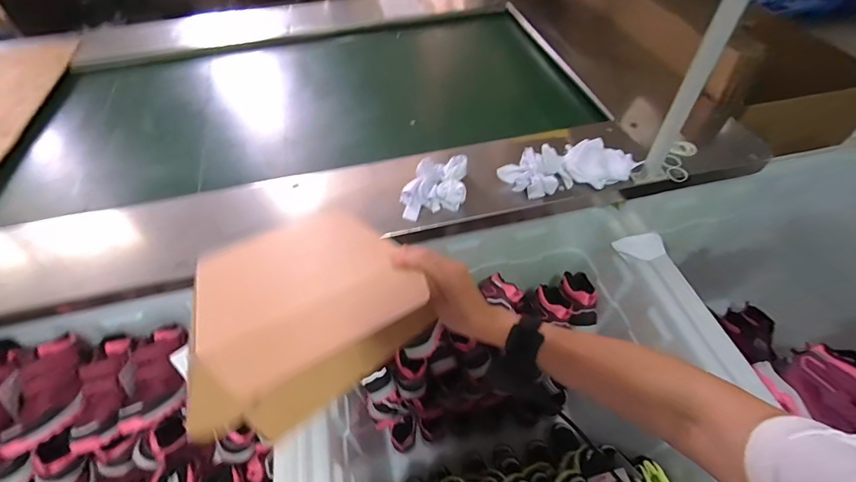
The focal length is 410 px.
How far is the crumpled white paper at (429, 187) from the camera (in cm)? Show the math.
Edge pixels: (399, 195), (466, 194)
True span: about 14.7 cm
Span in the image = sqrt((466 - 399)^2 + (195 - 194)^2) = 67 px
Distance = focal length * true span / span in the image = 410 * 14.7 / 67 = 90.0 cm
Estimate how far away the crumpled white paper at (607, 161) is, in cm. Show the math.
Edge pixels: (563, 162), (642, 162)
True span: about 18.0 cm
Span in the image = 642 - 563 = 79 px
Distance = focal length * true span / span in the image = 410 * 18.0 / 79 = 93.4 cm
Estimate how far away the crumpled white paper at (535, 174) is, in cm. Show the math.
Edge pixels: (503, 182), (562, 156)
True span: about 14.4 cm
Span in the image = sqrt((562 - 503)^2 + (182 - 156)^2) = 64 px
Distance = focal length * true span / span in the image = 410 * 14.4 / 64 = 92.2 cm
